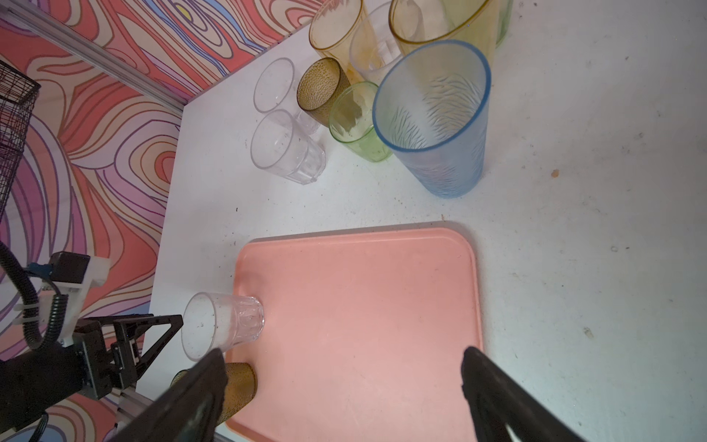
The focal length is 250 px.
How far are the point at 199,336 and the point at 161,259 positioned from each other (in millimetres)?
343

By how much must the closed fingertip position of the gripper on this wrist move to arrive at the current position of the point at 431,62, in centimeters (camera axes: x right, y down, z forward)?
(7.4, -16.7, 10.0)

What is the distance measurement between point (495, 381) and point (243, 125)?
1.945 feet

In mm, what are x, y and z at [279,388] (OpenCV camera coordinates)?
(-85, 226, 355)

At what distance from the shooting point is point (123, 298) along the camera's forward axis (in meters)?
0.61

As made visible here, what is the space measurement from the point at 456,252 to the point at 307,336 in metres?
0.22

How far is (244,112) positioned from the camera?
1.835 feet

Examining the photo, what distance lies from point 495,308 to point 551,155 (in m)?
0.15

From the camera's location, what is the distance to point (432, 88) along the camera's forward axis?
0.22 meters

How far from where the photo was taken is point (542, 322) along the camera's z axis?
0.23m

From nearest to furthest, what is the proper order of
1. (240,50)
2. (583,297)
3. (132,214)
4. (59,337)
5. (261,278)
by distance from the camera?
(583,297) < (59,337) < (261,278) < (240,50) < (132,214)

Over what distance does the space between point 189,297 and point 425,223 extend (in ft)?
1.64

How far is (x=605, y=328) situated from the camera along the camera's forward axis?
0.20 m

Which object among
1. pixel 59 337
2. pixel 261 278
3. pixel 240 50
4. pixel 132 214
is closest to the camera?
pixel 59 337

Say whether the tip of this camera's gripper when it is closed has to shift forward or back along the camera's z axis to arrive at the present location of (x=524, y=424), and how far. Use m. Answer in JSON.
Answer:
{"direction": "back", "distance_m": 0.031}

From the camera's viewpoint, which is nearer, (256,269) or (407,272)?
(407,272)

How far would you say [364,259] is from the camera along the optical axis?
1.075 feet

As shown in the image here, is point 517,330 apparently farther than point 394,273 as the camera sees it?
No

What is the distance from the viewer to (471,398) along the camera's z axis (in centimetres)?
8.8

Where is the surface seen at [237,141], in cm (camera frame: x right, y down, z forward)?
(-22.5, -16.3, 54.9)

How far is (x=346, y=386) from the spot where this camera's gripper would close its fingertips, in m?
0.25

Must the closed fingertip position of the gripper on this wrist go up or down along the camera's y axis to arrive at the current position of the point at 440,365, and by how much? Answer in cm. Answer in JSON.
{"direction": "down", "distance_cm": 9.1}

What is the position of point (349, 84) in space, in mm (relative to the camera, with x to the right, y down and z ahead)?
(14, -171, 334)

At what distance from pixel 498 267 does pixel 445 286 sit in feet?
0.18

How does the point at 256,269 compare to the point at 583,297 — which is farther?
the point at 256,269

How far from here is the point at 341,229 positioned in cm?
36.1

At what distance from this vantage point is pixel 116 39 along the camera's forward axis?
1.941 feet
